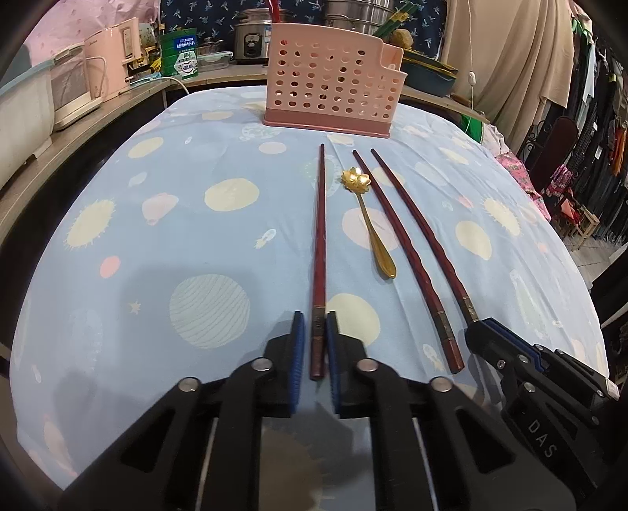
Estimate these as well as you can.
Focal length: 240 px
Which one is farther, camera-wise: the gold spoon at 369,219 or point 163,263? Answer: That's the gold spoon at 369,219.
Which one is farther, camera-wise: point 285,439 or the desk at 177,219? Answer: That's the desk at 177,219.
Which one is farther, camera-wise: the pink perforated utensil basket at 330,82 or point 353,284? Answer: That's the pink perforated utensil basket at 330,82.
